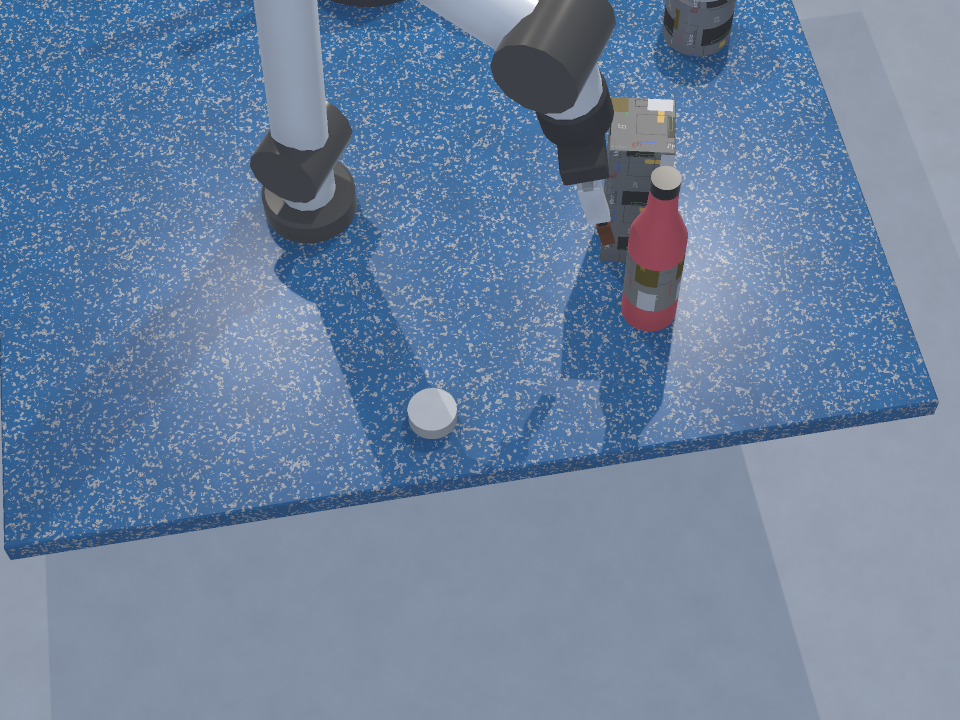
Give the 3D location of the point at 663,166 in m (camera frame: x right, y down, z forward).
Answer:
(0.180, -0.190, 1.636)

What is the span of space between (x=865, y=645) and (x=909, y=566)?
14.9 cm

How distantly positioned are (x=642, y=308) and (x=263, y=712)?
0.954 m

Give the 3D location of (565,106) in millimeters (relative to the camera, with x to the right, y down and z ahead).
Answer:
(73, -216, 1420)

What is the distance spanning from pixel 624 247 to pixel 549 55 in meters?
0.486

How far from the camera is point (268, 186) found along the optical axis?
5.968 feet

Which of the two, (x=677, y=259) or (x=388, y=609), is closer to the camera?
(x=677, y=259)

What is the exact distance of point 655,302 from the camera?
5.779ft

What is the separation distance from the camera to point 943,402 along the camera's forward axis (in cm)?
263.6

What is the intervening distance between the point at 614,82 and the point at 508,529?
80.2cm

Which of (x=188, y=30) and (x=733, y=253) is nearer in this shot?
(x=733, y=253)

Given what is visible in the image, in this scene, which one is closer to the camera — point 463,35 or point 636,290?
point 636,290

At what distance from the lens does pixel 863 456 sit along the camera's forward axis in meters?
2.587

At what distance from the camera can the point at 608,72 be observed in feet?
6.577

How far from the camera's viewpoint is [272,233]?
6.184 ft

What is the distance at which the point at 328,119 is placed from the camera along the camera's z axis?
179.1 cm

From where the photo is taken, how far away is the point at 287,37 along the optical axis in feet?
5.296

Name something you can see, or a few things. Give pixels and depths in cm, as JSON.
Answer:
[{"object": "cap", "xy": [432, 413], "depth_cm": 173.8}]
